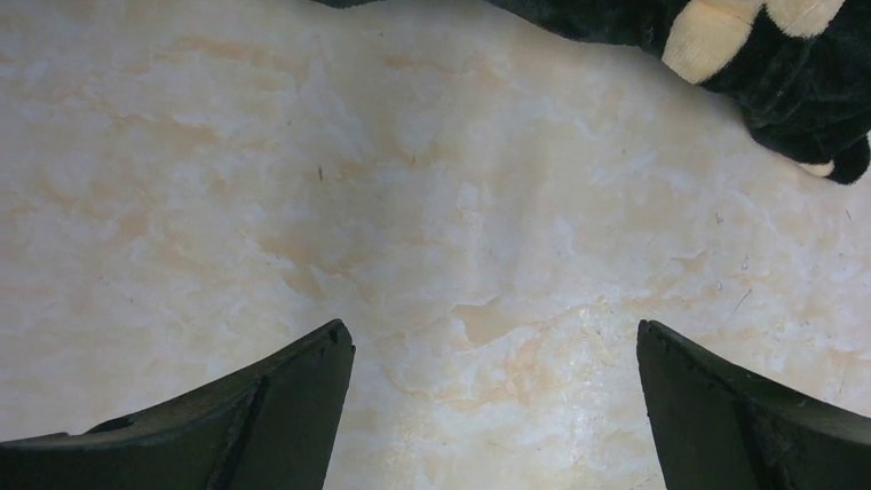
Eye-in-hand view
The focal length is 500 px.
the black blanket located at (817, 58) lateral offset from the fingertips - 172 mm right
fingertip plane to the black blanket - 173 mm
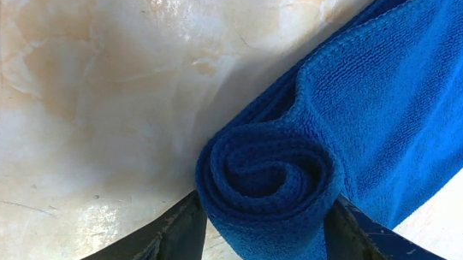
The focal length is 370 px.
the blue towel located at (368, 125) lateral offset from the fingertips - 47 mm right
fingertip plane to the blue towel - 34 mm
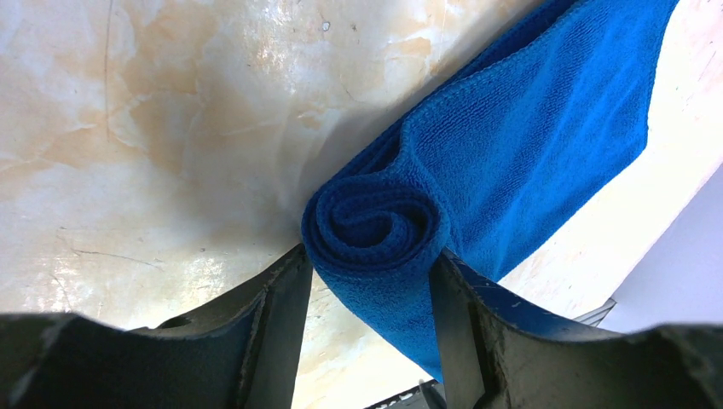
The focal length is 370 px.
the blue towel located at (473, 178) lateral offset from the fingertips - 47 mm right
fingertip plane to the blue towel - 33 mm
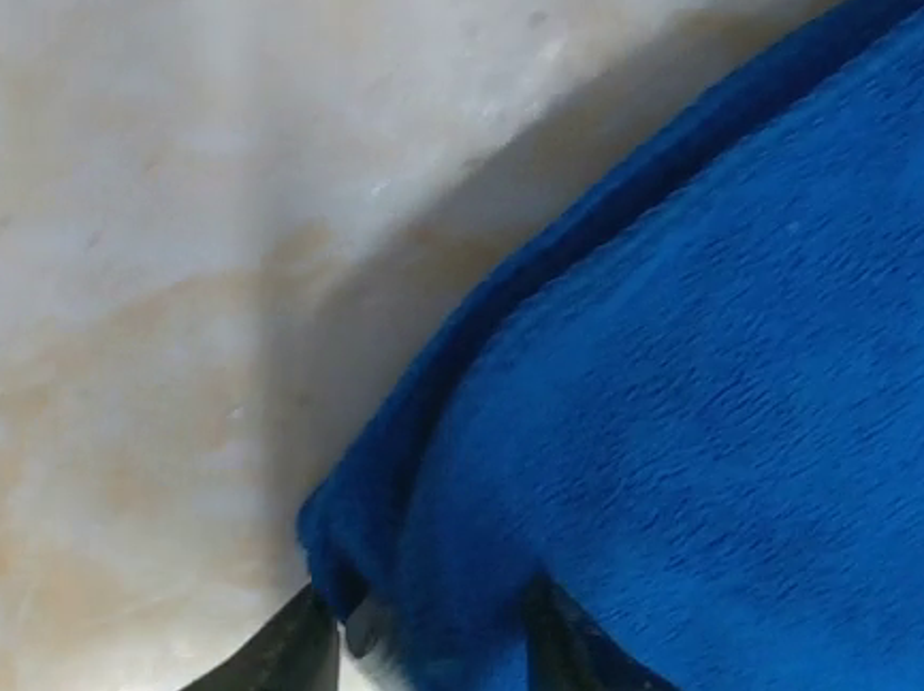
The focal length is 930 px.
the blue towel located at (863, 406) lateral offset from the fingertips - 70 mm right
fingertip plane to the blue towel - 24 mm
